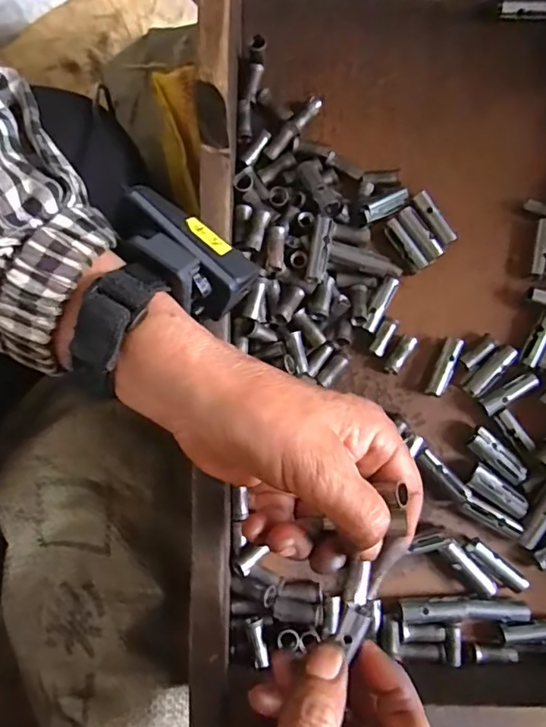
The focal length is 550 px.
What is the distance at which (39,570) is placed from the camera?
0.329m

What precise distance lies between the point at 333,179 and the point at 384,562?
232mm

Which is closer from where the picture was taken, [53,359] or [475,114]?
[53,359]

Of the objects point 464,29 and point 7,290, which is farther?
point 464,29

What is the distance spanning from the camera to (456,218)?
1.164 feet

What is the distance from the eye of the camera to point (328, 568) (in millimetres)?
240

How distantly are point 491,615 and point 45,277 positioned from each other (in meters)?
0.295

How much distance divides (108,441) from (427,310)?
21.3 cm

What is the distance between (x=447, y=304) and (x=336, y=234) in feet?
0.275

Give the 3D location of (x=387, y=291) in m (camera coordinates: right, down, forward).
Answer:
(0.069, -0.044, 0.337)

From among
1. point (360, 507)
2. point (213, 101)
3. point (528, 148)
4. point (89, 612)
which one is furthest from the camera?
point (528, 148)

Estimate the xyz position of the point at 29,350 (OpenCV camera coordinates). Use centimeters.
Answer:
(-11.0, -0.6, 25.1)

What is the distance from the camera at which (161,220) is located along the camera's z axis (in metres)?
0.260

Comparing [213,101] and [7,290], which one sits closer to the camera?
[7,290]

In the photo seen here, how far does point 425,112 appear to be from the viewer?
1.200ft

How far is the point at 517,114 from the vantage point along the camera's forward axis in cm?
36.4

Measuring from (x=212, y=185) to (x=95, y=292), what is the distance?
0.343 ft

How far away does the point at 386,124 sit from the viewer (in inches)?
14.26

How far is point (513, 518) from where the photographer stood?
319 mm

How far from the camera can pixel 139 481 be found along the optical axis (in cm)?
33.3

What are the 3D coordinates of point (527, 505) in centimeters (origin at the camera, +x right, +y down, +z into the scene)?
(14.7, 8.2, 31.9)

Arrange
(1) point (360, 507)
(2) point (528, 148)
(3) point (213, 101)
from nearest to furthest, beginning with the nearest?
(1) point (360, 507) < (3) point (213, 101) < (2) point (528, 148)

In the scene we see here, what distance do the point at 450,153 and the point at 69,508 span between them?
0.323 metres
